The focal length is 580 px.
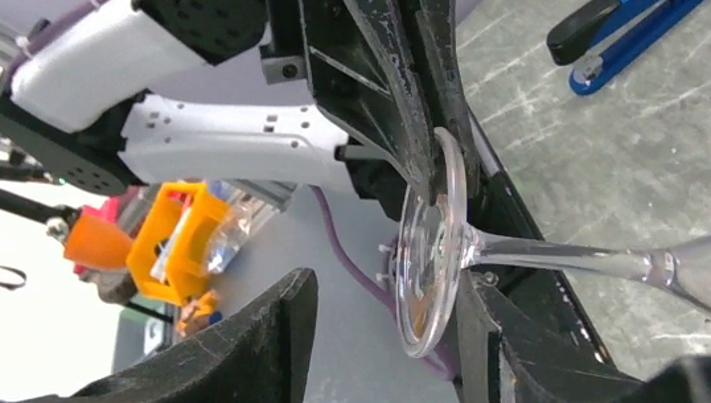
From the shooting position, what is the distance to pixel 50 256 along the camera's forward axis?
3.089 meters

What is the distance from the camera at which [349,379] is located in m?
0.553

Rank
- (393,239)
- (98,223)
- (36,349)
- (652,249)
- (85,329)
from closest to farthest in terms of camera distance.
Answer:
(652,249) < (393,239) < (98,223) < (36,349) < (85,329)

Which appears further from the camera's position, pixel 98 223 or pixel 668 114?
pixel 98 223

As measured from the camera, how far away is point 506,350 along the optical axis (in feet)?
0.282

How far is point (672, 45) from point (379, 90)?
1.179 feet

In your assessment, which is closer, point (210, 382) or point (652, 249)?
point (210, 382)

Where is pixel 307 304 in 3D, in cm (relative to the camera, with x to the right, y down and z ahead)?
(-1.1, 2.4, 13.3)

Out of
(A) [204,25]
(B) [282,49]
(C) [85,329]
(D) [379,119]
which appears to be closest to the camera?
(D) [379,119]

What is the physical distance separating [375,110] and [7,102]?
35.3 centimetres

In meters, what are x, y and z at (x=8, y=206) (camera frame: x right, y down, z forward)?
(-0.750, 0.013, 1.313)

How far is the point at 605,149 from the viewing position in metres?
0.445

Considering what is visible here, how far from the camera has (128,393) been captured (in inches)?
2.84

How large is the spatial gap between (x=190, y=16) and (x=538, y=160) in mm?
313

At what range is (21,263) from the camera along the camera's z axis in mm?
2979

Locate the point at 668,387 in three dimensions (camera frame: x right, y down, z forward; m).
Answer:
(0.018, 0.011, 0.031)

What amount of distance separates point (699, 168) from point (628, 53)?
0.438ft

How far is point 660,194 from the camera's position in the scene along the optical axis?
0.392m

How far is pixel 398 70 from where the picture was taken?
17.2 cm

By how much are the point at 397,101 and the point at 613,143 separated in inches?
13.04

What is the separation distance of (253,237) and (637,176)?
0.572 metres

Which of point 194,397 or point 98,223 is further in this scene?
point 98,223

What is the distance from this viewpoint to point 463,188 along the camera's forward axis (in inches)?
6.41
